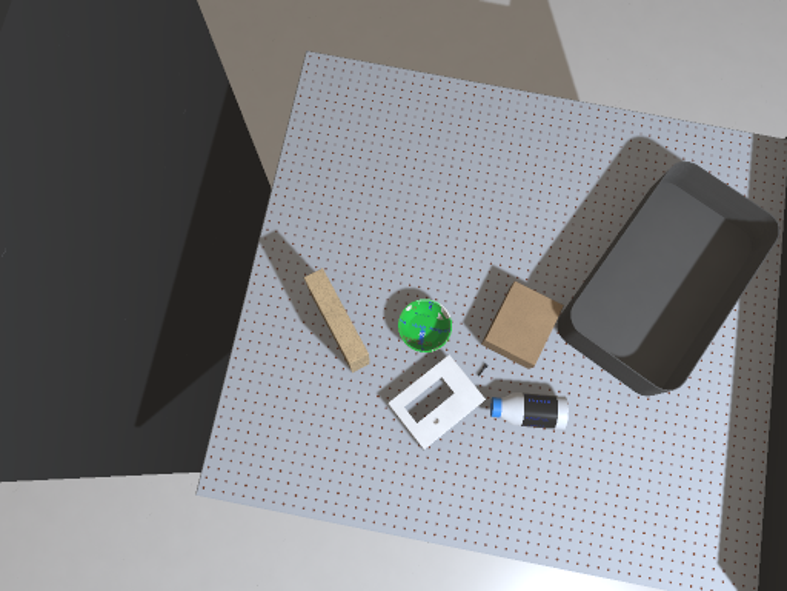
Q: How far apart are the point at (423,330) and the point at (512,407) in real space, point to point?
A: 7 inches
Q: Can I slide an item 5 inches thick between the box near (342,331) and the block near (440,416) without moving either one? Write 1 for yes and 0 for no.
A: 0
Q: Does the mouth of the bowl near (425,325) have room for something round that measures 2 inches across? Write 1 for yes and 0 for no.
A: 1
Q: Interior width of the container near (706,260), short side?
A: 8 inches
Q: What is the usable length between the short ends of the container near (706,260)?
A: 13 inches
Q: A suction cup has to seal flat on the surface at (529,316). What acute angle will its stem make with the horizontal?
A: 90°
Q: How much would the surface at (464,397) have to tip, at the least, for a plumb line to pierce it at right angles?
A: 0°
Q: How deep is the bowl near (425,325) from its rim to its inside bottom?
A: 1 inch
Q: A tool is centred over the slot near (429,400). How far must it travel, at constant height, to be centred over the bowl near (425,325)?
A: 4 inches
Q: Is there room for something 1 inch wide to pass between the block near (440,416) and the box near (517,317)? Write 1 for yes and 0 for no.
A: 1
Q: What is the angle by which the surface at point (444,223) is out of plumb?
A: 90°
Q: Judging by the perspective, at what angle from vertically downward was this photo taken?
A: 13°
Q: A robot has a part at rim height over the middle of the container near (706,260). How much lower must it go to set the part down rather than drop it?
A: 3 inches
